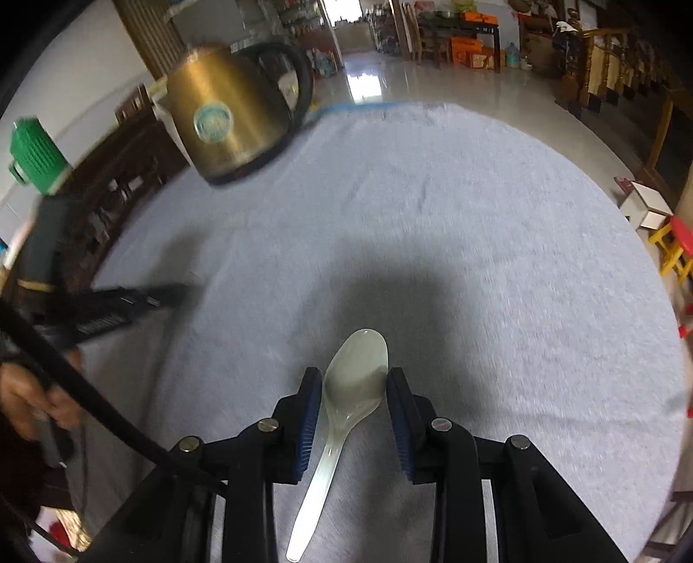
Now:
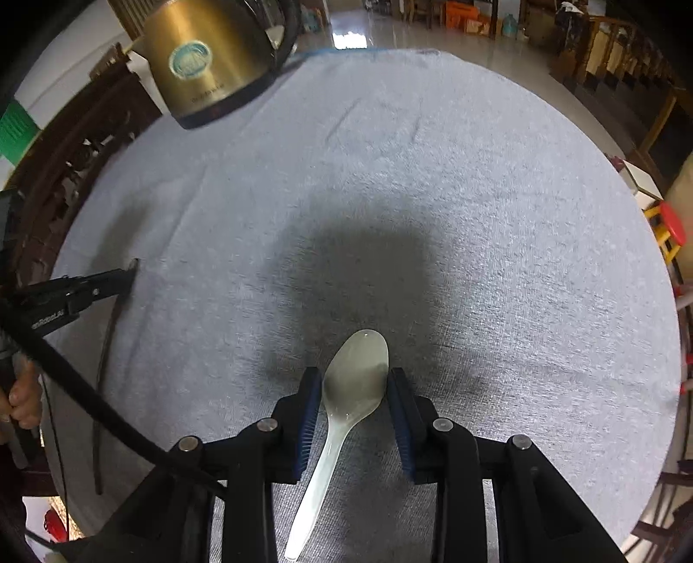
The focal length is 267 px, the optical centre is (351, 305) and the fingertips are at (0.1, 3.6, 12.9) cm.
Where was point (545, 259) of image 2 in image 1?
[541, 317]
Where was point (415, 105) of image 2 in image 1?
[423, 169]
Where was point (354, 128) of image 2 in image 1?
[367, 196]
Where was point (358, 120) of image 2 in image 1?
[371, 187]
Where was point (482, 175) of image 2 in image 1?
[483, 240]
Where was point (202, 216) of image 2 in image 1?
[233, 281]
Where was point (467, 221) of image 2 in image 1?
[469, 288]
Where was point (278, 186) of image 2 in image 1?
[300, 257]
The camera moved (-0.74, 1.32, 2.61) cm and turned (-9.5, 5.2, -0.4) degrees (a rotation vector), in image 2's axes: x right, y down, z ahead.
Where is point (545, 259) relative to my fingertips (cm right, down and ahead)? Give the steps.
Same point in image 1: (541, 317)
Lens distortion: too large to triangulate
Estimated depth ≈ 13.9 cm
Right of the camera ≈ 12.8 cm
Down from the camera ≈ -3.0 cm
Offset = (right, down, depth) - fingertips = (12.8, -3.0, 13.9) - (0.1, 3.6, 12.9) = (12.7, -6.6, 1.0) cm
Would the fingertips close on that exact spot? no
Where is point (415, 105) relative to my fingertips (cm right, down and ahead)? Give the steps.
Same point in image 1: (423, 169)
Lens distortion: too large to triangulate
Estimated depth ≈ 20.1 cm
Right of the camera ≈ 6.3 cm
Down from the camera ≈ -19.6 cm
Offset = (right, down, depth) - fingertips = (6.3, -19.6, 20.1) - (0.1, 3.6, 12.9) = (6.2, -23.2, 7.2) cm
Would the fingertips close on that exact spot? no
